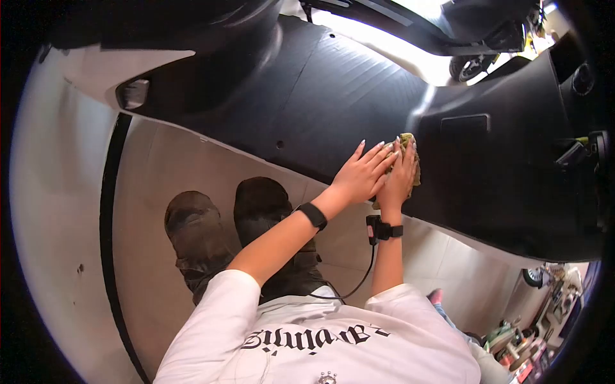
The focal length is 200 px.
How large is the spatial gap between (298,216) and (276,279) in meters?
0.182

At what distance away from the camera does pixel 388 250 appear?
0.375 meters

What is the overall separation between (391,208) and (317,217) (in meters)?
0.160

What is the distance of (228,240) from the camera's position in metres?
0.412

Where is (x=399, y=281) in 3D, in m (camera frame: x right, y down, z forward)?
(0.199, 0.223, 0.372)

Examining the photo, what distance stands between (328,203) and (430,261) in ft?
2.664

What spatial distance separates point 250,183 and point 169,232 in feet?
0.825

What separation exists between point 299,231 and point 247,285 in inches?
5.17

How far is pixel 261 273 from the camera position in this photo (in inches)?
11.87

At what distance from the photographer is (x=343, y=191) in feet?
1.232

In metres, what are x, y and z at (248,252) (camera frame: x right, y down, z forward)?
(-0.110, 0.122, 0.315)

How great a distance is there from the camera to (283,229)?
34.0 centimetres

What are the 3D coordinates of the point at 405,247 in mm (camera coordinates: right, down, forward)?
(426, 293, 785)

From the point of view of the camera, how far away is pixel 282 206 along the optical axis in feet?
1.633

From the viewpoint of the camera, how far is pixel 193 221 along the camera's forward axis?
331mm

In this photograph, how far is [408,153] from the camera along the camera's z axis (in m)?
0.395

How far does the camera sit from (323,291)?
1.471 feet

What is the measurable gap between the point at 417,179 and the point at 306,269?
0.345 m
